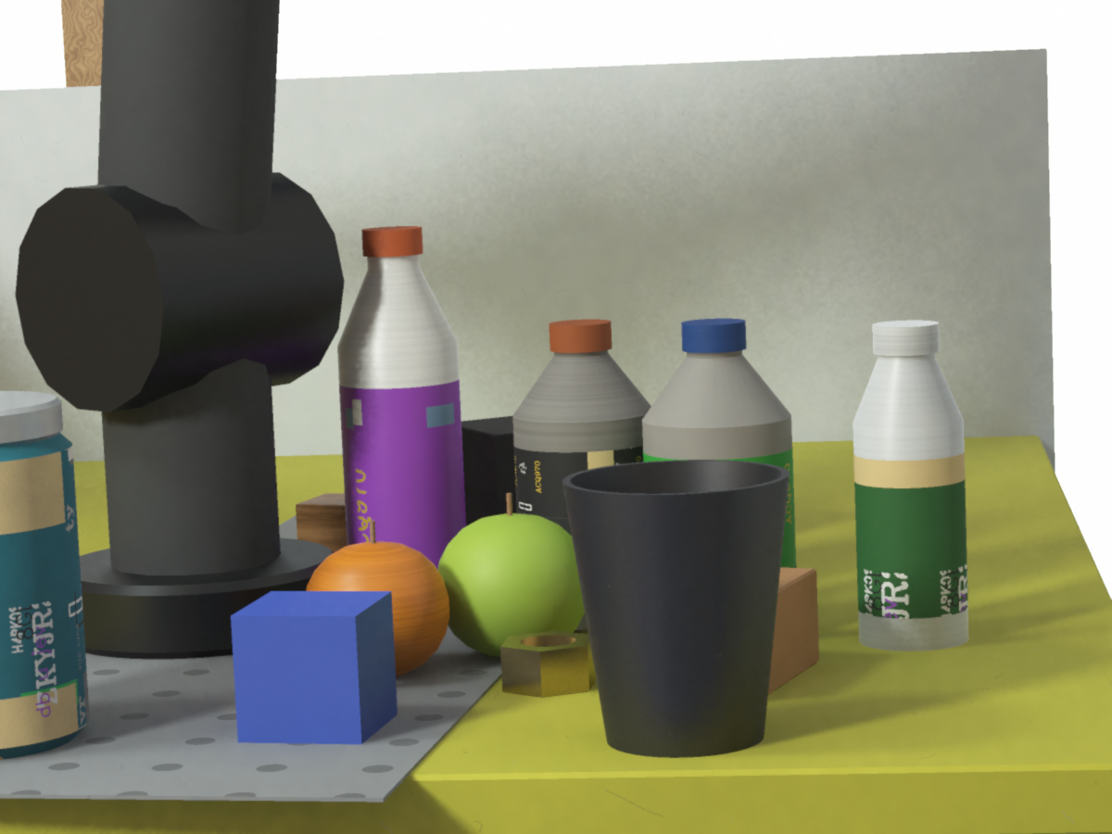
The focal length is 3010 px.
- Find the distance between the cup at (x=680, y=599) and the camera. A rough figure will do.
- 1.2 meters.
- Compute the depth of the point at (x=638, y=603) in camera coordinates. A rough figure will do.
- 1.2 meters.
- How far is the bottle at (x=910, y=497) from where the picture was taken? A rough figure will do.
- 1.4 meters.
